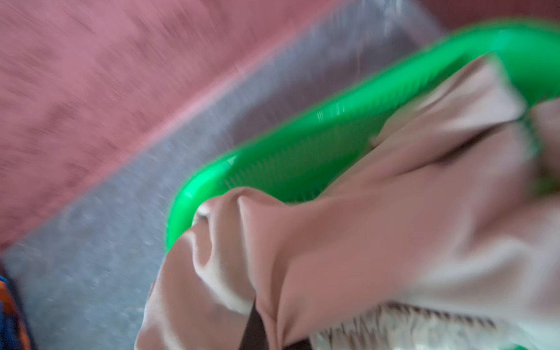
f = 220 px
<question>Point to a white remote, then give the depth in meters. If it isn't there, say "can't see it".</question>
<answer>can't see it</answer>
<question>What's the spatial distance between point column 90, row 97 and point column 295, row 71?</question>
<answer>0.303 m</answer>
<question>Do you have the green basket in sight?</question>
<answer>yes</answer>
